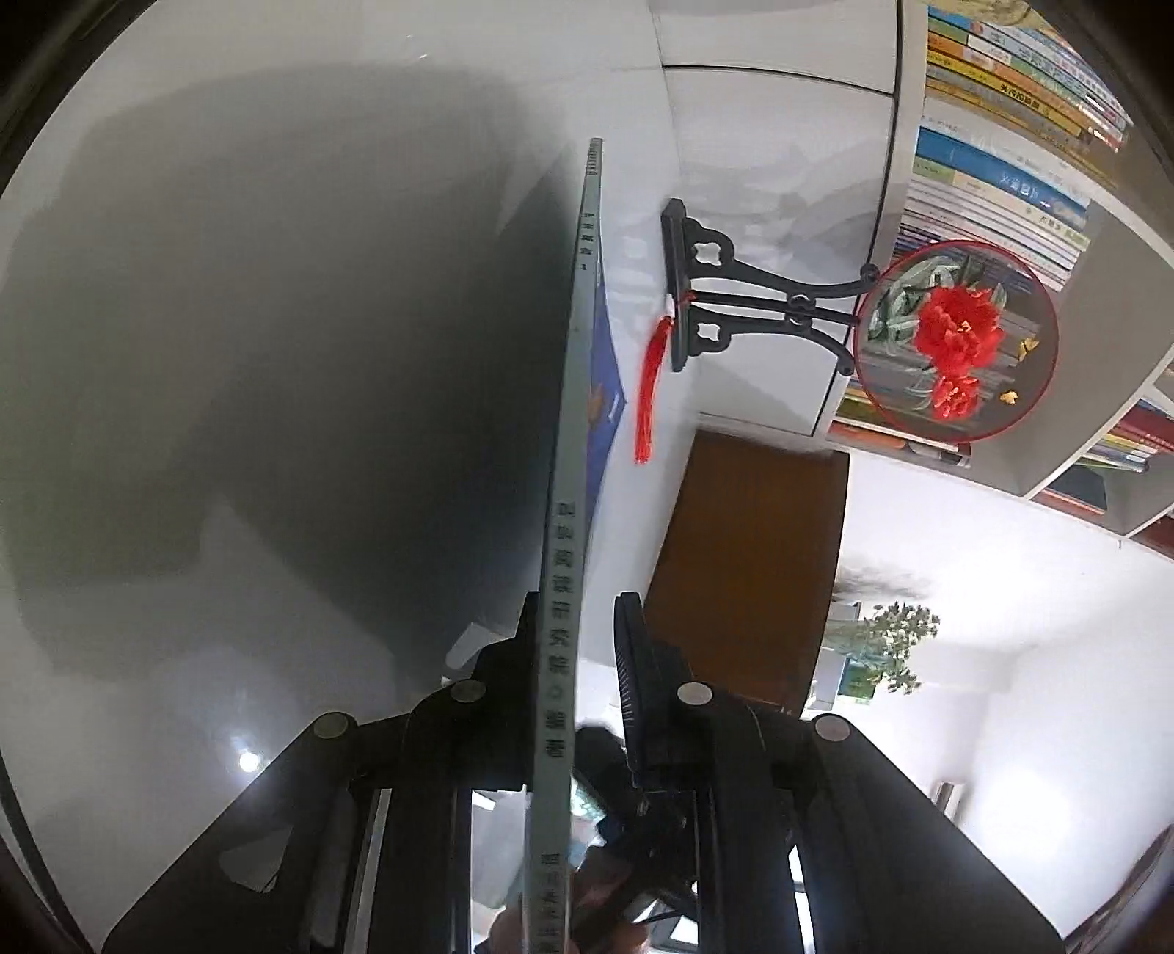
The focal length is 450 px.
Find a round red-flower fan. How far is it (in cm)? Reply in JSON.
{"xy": [955, 346], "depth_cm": 26.2}
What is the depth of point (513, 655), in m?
0.096
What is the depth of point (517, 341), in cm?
15.6
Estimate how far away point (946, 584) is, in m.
0.855
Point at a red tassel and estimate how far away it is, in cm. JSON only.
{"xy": [658, 343], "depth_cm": 32.3}
